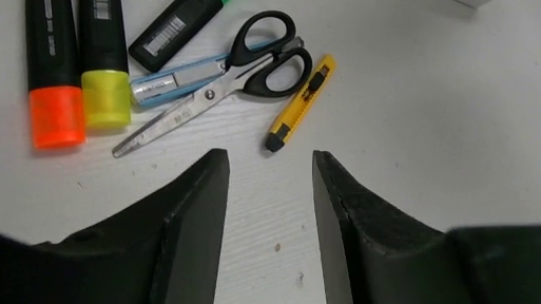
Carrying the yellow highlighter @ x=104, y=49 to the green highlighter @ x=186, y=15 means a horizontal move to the right in the frame.
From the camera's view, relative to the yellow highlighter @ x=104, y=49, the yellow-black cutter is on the right.
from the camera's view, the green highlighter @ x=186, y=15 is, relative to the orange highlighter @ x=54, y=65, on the right.
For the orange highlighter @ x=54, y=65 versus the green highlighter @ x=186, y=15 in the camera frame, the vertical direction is down.
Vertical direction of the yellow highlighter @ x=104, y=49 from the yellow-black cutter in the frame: up
